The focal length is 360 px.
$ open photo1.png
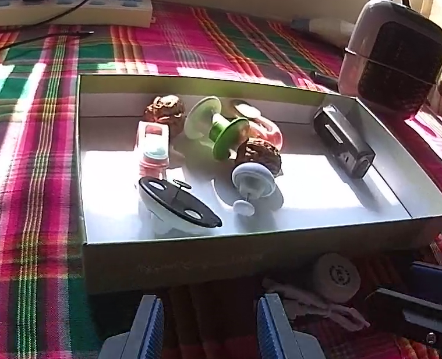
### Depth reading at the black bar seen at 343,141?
The black bar seen at 343,141 sits about 274 mm away.

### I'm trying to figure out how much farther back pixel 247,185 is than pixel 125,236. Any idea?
The gap is 35 mm.

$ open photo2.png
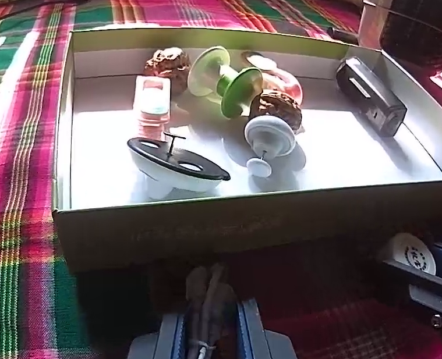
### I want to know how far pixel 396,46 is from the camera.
Maybe 326 mm.

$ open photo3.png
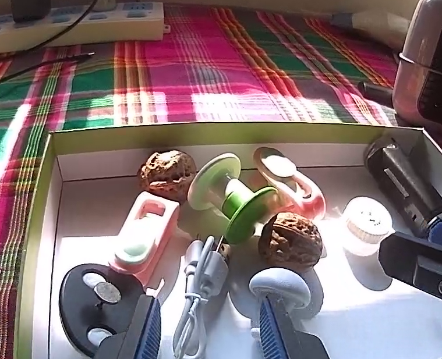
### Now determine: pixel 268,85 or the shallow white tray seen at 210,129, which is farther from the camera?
Pixel 268,85.

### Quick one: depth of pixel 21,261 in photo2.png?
126 mm, roughly.

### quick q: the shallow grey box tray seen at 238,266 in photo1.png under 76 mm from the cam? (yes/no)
No

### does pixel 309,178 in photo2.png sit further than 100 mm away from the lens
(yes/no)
Yes

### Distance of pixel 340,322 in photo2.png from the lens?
That's 134 mm.

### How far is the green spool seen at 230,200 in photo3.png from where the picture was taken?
168 mm or so.

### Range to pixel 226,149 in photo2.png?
Looks like 192 mm.

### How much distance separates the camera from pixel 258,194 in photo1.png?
214 mm.

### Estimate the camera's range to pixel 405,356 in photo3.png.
About 140 mm.

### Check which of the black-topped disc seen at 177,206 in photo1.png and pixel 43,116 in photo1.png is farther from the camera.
Pixel 43,116 in photo1.png is deeper.

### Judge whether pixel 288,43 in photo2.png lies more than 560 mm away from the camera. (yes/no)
No

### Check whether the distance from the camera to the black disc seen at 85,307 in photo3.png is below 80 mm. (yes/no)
No

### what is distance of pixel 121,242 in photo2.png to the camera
The depth is 121 mm.

